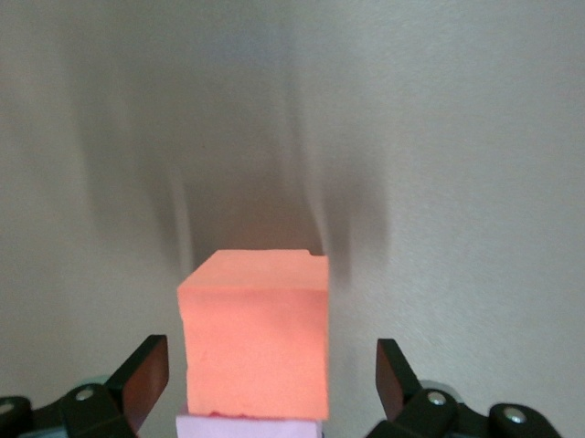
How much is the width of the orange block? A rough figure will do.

The orange block: about 6 cm.

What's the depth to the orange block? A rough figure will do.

The camera is 14 cm from the orange block.

